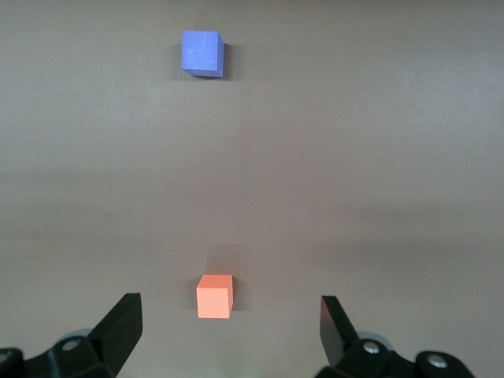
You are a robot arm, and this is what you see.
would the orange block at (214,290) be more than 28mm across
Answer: Yes
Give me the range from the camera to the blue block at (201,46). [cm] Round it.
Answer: 49
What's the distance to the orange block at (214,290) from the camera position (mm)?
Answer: 581
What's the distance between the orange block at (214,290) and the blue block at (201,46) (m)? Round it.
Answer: 0.43
